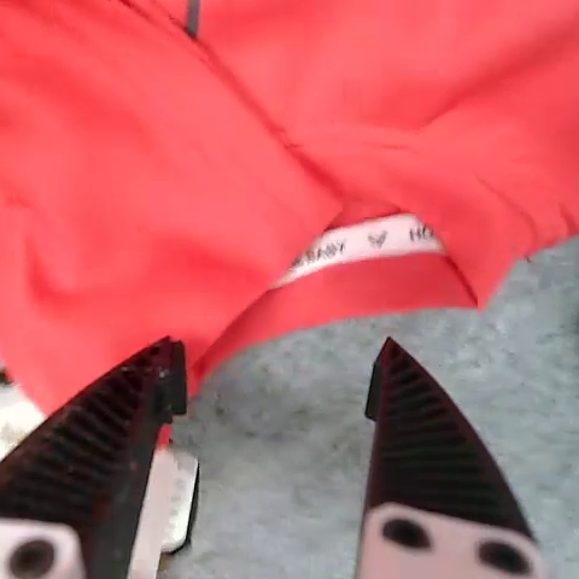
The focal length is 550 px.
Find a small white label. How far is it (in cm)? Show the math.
Location: (393, 235)
Endpoints: (295, 259), (431, 231)
Size in the image = √((431 - 295)² + (259 - 231)²) = 139 px
Real size ≈ 3.9 cm
Distance from the camera = focal length · real size / size in the image = 550 · 3.9 / 139 = 15.4 cm
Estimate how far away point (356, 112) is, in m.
0.140
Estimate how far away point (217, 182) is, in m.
0.156
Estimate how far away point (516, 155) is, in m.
0.142
